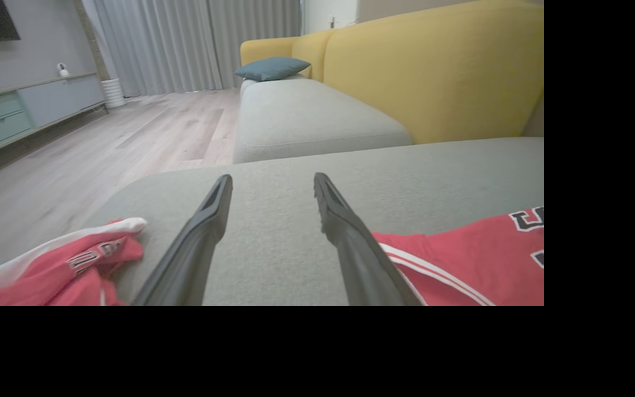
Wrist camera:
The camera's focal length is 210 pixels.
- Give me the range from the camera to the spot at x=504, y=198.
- 27 cm
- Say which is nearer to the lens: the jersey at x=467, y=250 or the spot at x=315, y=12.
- the jersey at x=467, y=250
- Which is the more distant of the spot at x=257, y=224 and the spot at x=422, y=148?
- the spot at x=422, y=148
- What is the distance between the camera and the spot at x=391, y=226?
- 25 cm
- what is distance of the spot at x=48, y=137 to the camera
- 188 cm
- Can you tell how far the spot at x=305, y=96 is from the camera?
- 96 cm
